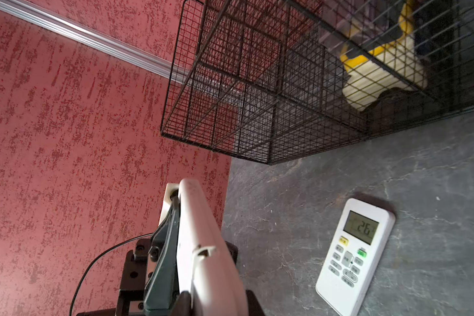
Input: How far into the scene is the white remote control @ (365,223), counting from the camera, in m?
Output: 0.258 m
